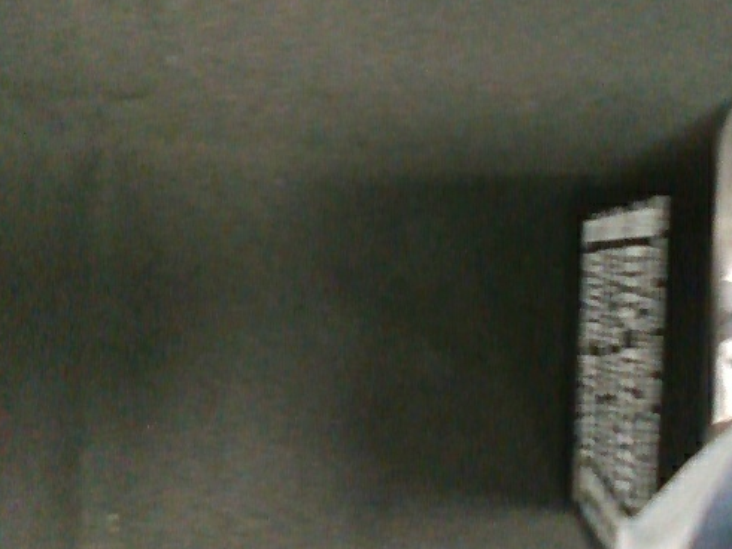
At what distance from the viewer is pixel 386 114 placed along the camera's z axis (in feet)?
0.839

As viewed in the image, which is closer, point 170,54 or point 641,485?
point 641,485

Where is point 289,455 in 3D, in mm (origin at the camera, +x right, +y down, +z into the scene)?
(-21, 51, 259)

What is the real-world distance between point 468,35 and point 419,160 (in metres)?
0.038

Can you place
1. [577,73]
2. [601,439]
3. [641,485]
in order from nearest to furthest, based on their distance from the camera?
[641,485]
[601,439]
[577,73]

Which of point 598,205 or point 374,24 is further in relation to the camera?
point 374,24

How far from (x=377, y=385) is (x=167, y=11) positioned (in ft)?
0.399

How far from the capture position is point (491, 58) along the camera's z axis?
0.254 meters

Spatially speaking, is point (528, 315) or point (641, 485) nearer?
point (641, 485)

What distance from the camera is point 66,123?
0.260 m

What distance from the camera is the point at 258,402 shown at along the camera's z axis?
0.259 m

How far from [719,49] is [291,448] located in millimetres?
164

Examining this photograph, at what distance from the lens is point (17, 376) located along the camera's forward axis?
0.263 meters

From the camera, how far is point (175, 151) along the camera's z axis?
25.9 centimetres

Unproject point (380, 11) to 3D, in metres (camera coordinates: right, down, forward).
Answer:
(0.004, -0.075, 0.255)

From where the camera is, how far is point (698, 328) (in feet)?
0.431

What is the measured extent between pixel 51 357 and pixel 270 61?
0.341 ft

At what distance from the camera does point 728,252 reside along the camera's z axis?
0.402 feet

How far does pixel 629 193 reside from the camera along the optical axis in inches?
7.13

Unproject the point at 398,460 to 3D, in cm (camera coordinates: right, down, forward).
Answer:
(0.9, 5.3, 25.8)

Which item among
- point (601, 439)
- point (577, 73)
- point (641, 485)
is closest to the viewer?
point (641, 485)

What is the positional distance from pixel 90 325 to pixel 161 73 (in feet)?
0.243

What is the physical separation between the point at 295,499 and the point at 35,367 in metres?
0.082
